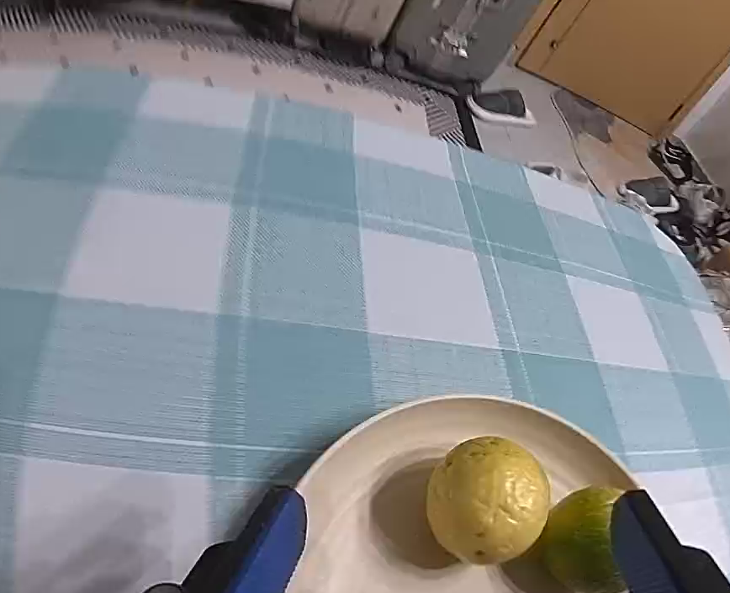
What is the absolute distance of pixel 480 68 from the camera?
5.668 feet

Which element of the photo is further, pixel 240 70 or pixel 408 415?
pixel 240 70

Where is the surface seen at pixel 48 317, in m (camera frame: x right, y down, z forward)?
(-0.150, 0.005, 0.210)

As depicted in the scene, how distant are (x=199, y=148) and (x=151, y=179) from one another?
0.04m

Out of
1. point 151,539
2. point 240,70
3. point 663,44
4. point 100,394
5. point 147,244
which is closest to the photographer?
point 151,539

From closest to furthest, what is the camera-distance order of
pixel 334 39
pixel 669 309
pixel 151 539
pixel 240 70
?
1. pixel 151 539
2. pixel 669 309
3. pixel 240 70
4. pixel 334 39

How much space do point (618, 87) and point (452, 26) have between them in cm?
143.1

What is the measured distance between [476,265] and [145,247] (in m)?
0.20

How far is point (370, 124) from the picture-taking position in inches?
15.65

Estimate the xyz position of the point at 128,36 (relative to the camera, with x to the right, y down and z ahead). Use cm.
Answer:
(-78.3, -83.5, 137.9)

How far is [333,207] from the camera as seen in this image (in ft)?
1.05

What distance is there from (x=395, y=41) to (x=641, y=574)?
1.85 m

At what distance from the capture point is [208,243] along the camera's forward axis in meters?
0.27

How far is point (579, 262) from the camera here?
38.8 centimetres

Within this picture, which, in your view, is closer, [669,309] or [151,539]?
[151,539]

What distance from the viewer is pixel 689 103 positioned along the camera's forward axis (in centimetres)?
248.9

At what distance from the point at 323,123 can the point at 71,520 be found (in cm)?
31.0

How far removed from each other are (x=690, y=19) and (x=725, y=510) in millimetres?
2840

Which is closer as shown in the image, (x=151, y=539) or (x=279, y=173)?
(x=151, y=539)

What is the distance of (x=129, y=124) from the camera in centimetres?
30.6

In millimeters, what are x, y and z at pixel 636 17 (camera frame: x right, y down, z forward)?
(1302, -1506, 2128)

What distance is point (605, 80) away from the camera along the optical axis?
96.32 inches

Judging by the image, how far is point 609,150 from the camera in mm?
2165
